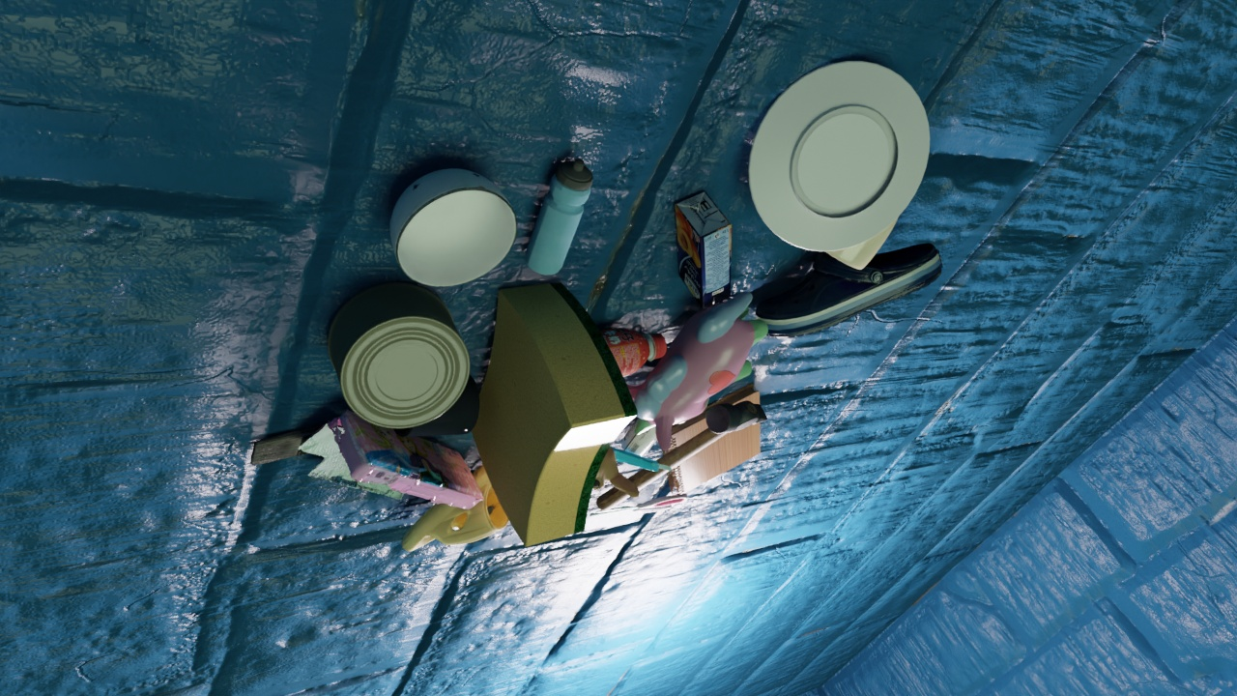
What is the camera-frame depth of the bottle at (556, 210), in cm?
88.1
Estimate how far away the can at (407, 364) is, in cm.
87.5
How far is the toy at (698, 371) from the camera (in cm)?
114.9
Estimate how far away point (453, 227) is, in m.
0.774
